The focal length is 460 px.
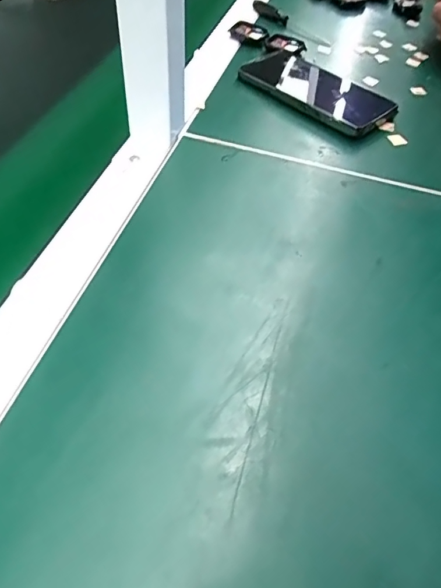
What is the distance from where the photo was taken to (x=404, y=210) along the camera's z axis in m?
0.38

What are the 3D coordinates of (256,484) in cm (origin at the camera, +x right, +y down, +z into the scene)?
(1.9, 10.0, 24.1)

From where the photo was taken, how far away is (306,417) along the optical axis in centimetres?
27.2

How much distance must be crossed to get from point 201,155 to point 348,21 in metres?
0.41

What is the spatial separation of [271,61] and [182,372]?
39.5 centimetres

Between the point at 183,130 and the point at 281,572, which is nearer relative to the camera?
the point at 281,572

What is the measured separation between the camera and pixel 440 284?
347mm

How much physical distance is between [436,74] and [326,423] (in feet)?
1.59

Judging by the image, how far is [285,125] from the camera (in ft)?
1.55

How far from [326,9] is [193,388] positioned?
64.8 centimetres

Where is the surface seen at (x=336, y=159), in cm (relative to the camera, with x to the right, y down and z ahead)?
(11.0, -12.7, 43.5)

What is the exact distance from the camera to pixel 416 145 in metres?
0.46

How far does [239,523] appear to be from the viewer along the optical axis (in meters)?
0.23

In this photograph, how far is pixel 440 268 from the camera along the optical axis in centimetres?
35.5

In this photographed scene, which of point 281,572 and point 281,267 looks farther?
point 281,267

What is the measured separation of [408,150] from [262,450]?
1.140 feet

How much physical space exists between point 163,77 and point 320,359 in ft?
0.83

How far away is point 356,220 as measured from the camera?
379 mm

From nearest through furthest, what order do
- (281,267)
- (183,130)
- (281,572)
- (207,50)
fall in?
(281,572) < (281,267) < (183,130) < (207,50)

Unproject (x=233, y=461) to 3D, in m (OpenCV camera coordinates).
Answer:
(0.007, 0.090, 0.247)

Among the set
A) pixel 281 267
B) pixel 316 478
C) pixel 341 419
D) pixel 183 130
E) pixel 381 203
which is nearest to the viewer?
pixel 316 478

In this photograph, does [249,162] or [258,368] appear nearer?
[258,368]

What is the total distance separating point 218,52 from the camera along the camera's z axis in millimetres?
555
